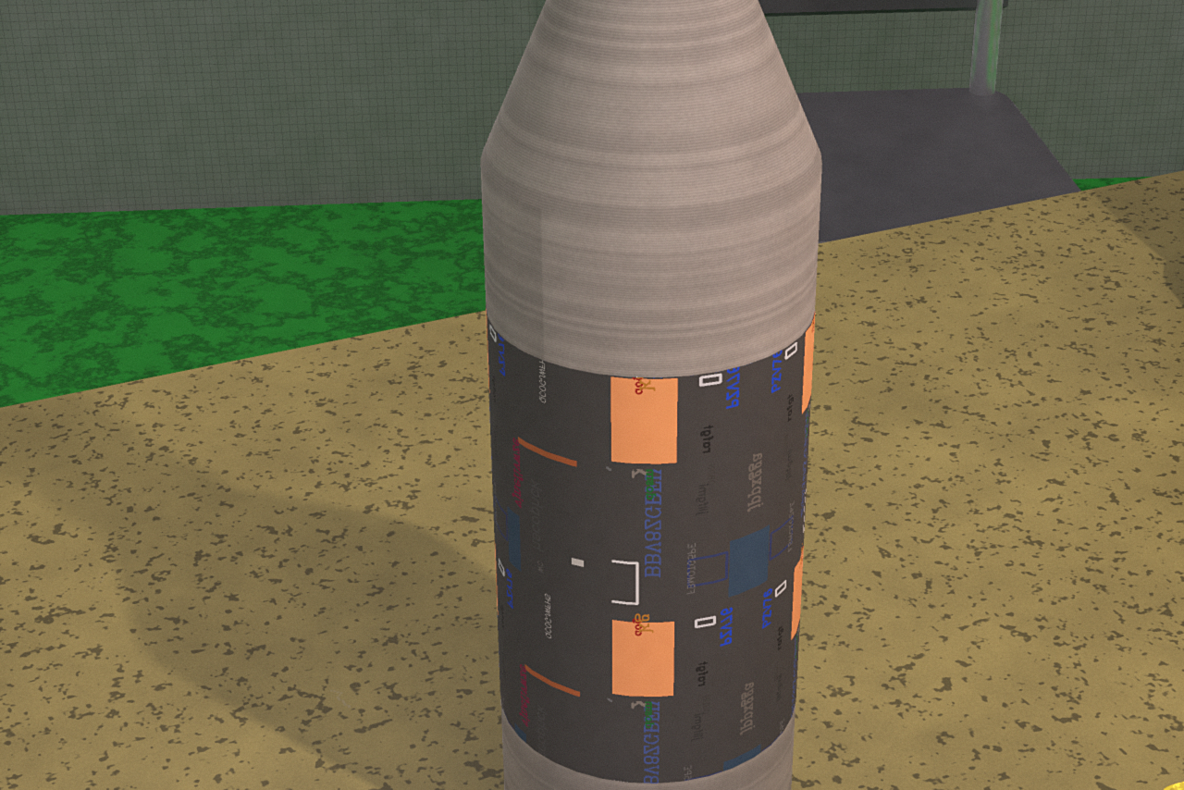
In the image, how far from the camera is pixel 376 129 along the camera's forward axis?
303.5cm

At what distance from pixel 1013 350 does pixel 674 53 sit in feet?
1.297

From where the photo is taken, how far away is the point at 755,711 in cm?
47.2

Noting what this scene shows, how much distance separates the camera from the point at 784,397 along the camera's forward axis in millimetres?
437

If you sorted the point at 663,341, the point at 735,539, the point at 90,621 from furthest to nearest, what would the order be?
the point at 90,621 > the point at 735,539 > the point at 663,341

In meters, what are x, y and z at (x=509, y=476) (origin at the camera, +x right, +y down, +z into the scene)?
(-0.019, 0.019, 0.453)

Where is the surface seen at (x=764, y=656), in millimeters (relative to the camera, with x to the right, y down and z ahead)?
(41, 62, 467)

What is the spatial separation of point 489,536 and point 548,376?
22.5 cm

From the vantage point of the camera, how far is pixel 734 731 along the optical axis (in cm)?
47.0

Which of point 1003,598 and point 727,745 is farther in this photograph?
point 1003,598

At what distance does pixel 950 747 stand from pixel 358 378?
295mm

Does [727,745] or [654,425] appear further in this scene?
[727,745]

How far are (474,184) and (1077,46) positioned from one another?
0.966 m

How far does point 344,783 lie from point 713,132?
227mm

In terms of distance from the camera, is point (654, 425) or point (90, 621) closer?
point (654, 425)

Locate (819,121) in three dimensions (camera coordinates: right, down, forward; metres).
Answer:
(0.240, -0.289, 2.070)

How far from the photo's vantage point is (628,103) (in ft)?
1.315

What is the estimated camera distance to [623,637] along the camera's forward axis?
45.1 centimetres

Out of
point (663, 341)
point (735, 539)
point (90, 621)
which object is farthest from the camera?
point (90, 621)

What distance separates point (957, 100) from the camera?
2125mm

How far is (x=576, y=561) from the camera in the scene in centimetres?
44.6

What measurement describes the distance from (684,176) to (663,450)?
63 mm

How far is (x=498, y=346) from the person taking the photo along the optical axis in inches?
17.35
